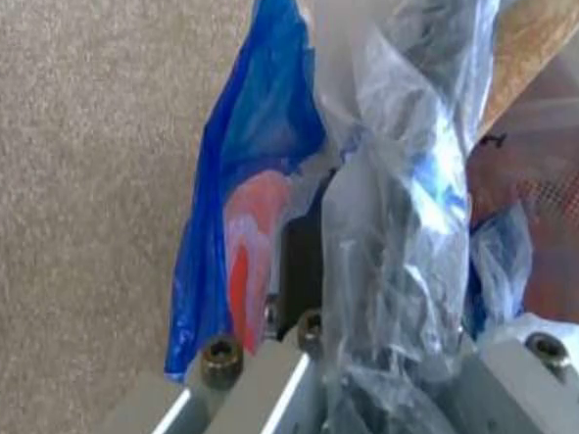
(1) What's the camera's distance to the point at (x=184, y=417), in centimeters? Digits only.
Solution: 8.3
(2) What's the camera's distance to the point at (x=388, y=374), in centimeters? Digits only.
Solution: 9.5
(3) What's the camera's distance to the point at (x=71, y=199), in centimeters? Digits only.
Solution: 32.6
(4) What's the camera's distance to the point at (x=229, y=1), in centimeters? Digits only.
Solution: 38.4
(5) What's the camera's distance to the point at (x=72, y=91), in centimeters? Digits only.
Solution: 33.4
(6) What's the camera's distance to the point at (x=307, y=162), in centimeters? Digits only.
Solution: 14.8
